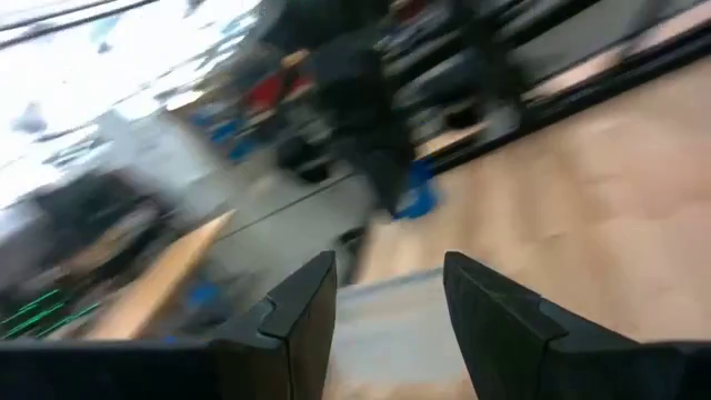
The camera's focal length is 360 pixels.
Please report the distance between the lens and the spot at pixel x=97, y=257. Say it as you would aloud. Two hundred fifty-eight centimetres
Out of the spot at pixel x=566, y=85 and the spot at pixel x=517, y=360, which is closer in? The spot at pixel x=517, y=360
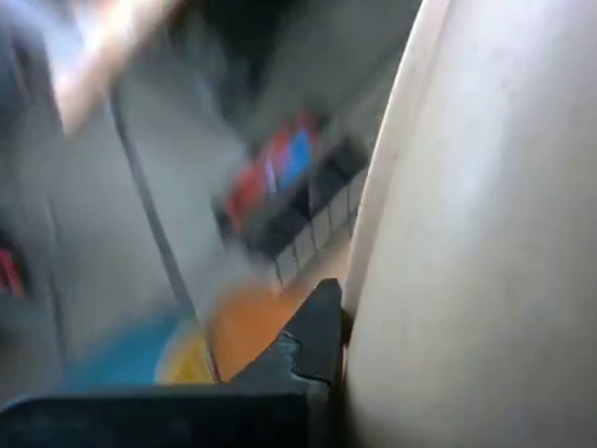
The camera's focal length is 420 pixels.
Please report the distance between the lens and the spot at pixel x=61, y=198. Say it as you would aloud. Three hundred thirteen centimetres
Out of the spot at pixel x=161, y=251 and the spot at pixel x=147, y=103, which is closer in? The spot at pixel x=161, y=251
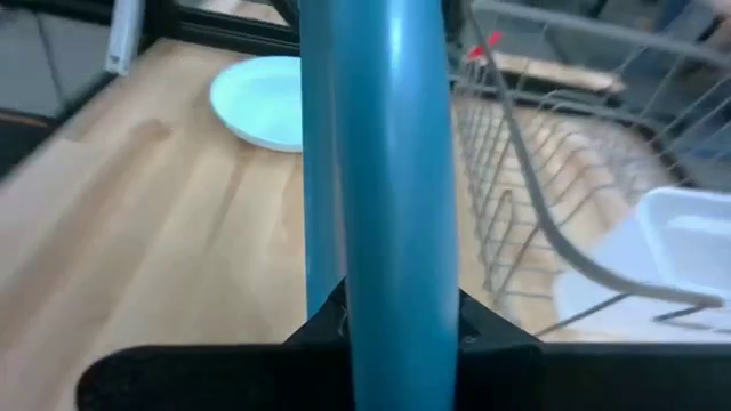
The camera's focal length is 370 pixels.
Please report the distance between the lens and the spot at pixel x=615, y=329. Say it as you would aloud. Twenty-three centimetres
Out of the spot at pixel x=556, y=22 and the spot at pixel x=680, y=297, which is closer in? The spot at pixel x=680, y=297
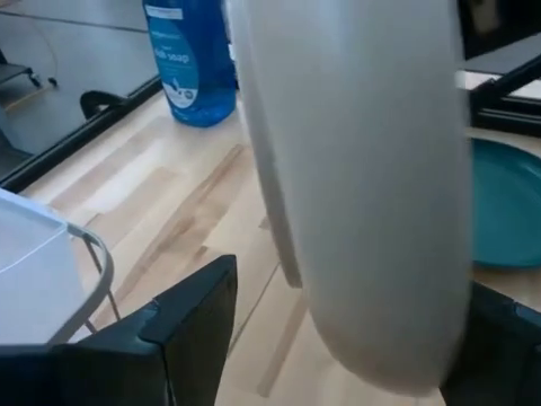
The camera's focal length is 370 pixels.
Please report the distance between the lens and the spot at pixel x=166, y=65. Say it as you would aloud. Fifty-one centimetres
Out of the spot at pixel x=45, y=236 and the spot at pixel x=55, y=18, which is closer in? The spot at pixel x=45, y=236
